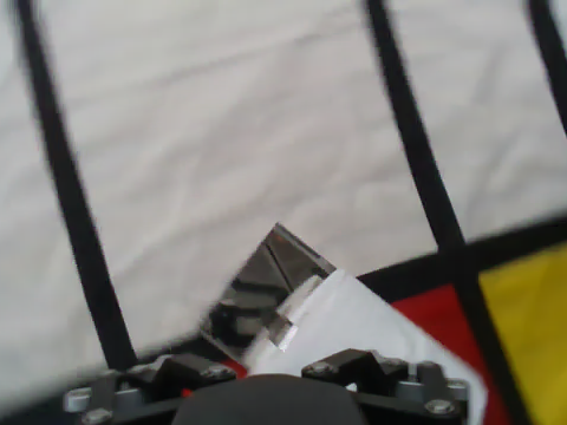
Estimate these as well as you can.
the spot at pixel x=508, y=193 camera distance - 0.42 meters
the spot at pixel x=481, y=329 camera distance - 0.41 meters
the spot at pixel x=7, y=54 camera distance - 0.41 meters
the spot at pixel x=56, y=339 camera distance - 0.40 meters
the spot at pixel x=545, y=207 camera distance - 0.42 meters
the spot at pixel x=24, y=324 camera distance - 0.40 meters
